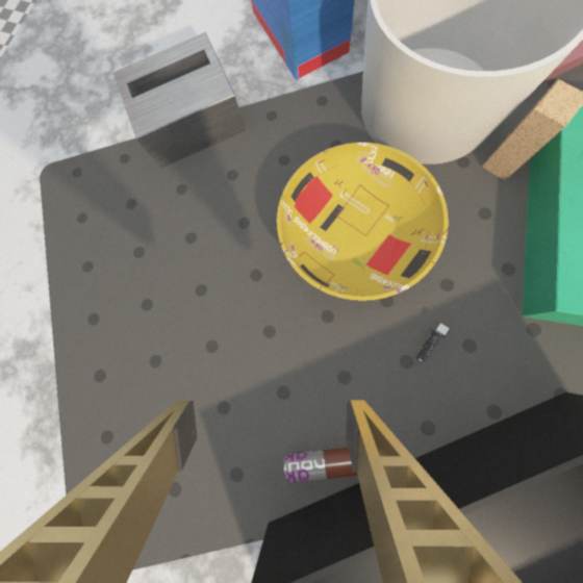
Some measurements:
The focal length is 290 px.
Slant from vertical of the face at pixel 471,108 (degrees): 5 degrees
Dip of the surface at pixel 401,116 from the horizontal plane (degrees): 85 degrees
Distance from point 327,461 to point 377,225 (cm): 14 centimeters
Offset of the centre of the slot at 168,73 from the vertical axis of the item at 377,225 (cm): 16 centimeters
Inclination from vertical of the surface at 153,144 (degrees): 0 degrees
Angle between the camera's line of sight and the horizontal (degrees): 78 degrees
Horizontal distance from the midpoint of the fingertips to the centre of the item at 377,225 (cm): 11 centimeters
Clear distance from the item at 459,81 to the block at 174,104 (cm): 8 centimeters
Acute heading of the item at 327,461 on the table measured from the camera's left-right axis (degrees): 8 degrees
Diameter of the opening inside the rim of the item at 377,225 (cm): 9 centimeters
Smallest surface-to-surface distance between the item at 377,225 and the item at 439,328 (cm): 3 centimeters
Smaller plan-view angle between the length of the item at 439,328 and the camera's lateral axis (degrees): 54 degrees
